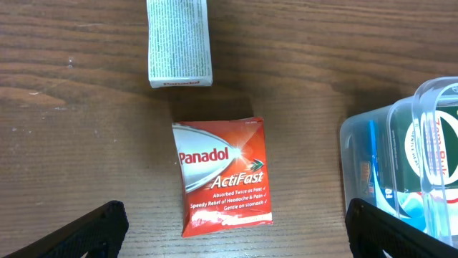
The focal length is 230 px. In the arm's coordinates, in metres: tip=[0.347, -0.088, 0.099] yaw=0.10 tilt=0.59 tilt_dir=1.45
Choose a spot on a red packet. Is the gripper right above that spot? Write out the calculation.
Red packet: at (220, 145)
Spot straight below the gripper: (214, 188)
Offset right in the picture ≈ 0.003 m
Offset up in the picture ≈ 0.031 m
Picture right, in the arm's axes = (cos(yaw), sin(yaw)) = (cos(0.10), sin(0.10)) = (0.995, 0.100)
Picture up, in the arm's axes = (-sin(yaw), cos(yaw)) = (-0.100, 0.995)
Move = offset right * picture right + offset up * picture up = 0.003 * (0.995, 0.100) + 0.031 * (-0.100, 0.995) = (0.000, 0.031) m
New position = tip + move = (0.347, -0.088) + (0.000, 0.031) = (0.347, -0.057) m
Length of the move = sqrt(0.000^2 + 0.031^2) = 0.031 m
Lined up (within 0.02 m)? 0.031 >= 0.02, so no
